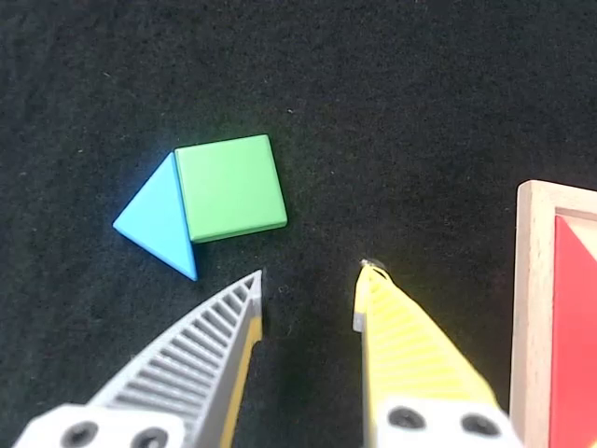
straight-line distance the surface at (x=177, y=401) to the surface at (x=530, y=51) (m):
0.20
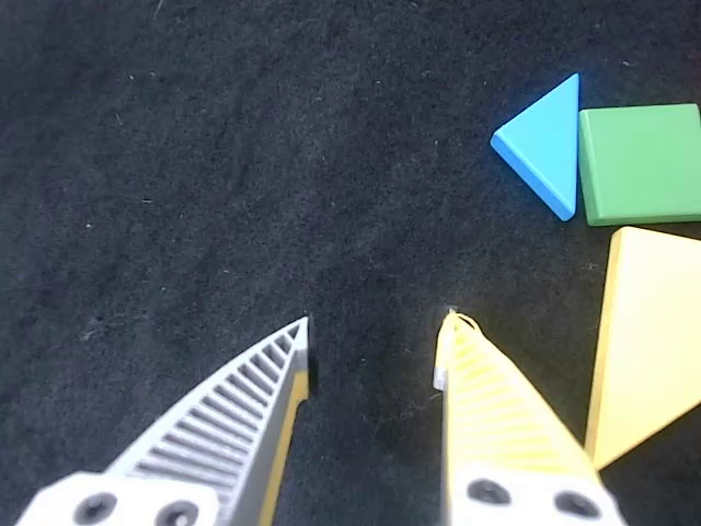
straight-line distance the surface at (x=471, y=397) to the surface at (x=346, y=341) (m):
0.05
